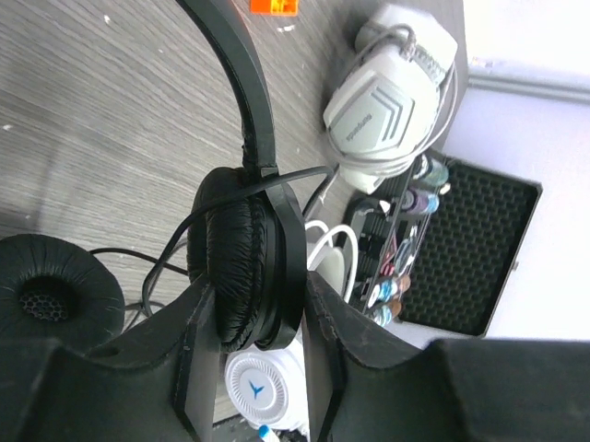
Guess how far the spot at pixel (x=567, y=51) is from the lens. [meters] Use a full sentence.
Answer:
In camera coordinates, the spot at pixel (x=567, y=51) has a depth of 0.77 m.
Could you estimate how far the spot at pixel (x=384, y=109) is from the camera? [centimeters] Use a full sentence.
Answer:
In this image, the depth of the spot at pixel (x=384, y=109) is roughly 35 cm.
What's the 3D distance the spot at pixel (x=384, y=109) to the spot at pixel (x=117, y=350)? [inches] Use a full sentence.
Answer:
A straight line from the spot at pixel (x=384, y=109) to the spot at pixel (x=117, y=350) would be 14 in long.
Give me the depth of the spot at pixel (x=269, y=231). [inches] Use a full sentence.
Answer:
Looking through the camera, the spot at pixel (x=269, y=231) is about 5 in away.
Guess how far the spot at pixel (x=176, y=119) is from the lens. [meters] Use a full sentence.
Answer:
The depth of the spot at pixel (x=176, y=119) is 0.25 m.
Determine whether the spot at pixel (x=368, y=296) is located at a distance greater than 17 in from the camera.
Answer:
yes
